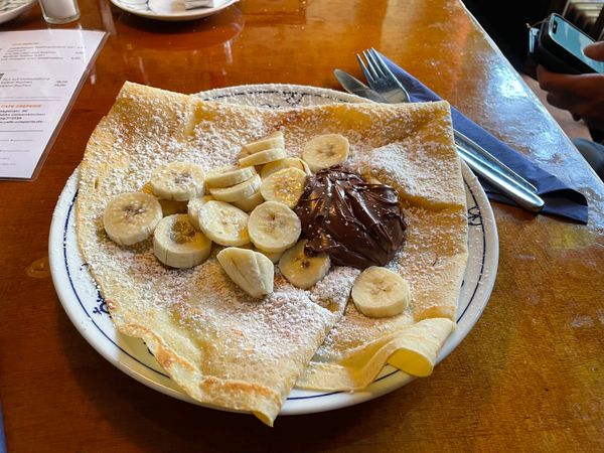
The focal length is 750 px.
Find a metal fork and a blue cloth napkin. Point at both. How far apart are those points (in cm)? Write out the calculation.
Metal fork: pixel (461, 141), depth ≈ 60.5 cm
Blue cloth napkin: pixel (507, 156), depth ≈ 60.8 cm
Gap across the image ≈ 4.0 cm
Depth gap = 60.8 - 60.5 = 0.3 cm
Distance = √(gap across the image² + depth gap²) = √(4.0² + 0.3²) = 4.0 cm
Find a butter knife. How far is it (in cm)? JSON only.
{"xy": [466, 154], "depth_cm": 59.2}
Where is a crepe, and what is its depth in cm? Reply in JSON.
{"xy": [288, 318], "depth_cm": 45.2}
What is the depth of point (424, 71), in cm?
72.4
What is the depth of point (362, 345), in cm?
44.5
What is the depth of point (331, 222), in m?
0.500
